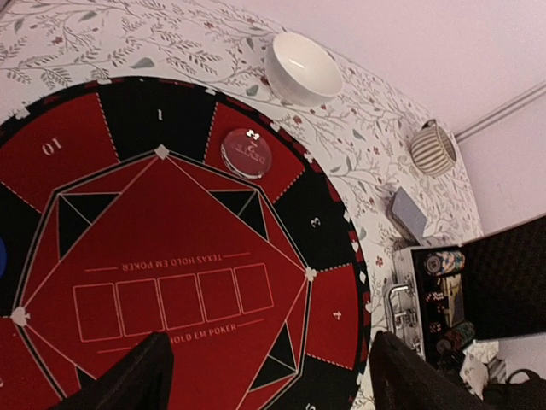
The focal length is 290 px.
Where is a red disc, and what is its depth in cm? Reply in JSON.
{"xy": [245, 149], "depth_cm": 32.0}
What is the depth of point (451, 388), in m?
0.054
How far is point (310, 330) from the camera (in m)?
0.293
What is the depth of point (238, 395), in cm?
22.8
